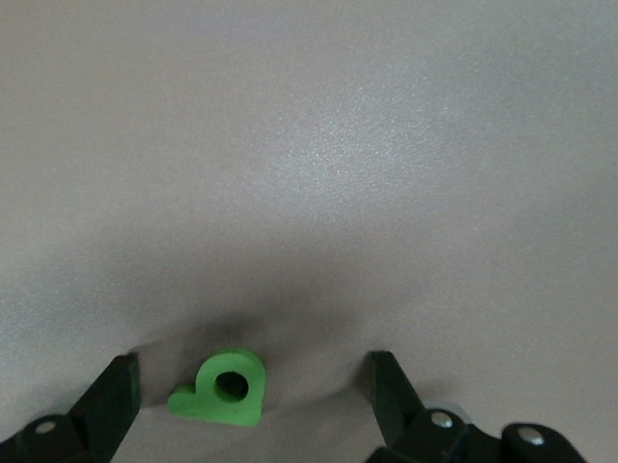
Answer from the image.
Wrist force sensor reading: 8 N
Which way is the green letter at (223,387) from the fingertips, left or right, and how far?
11 millimeters to the left.
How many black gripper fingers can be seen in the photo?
There are two black gripper fingers in view.
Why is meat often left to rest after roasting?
Resting helps the meat keep its juices when it is cut.
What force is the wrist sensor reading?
The wrist force sensor reads 8 N.
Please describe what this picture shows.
A small green piece with a round hole sits on a plain greyish surface between two black gripper fingers.
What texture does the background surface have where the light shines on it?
Fine, speckled sheen
